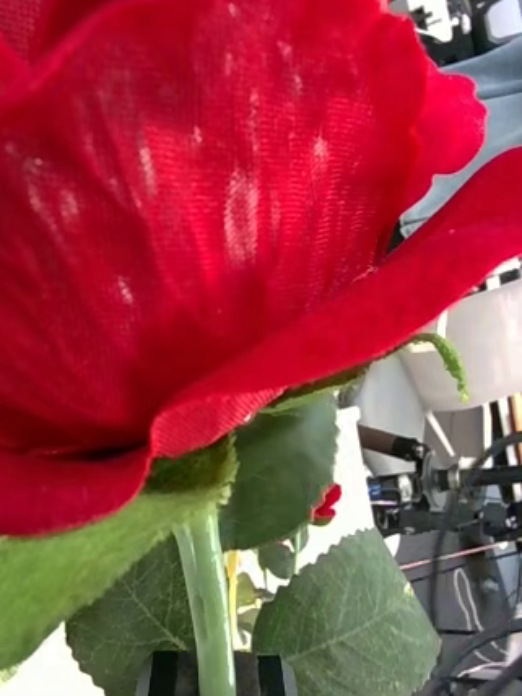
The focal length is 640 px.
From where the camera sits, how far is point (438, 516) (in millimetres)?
1097

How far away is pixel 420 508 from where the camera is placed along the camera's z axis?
1.099 m

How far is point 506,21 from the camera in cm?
180.7

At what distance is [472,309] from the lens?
1.941 meters

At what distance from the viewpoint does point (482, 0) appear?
1.878 m
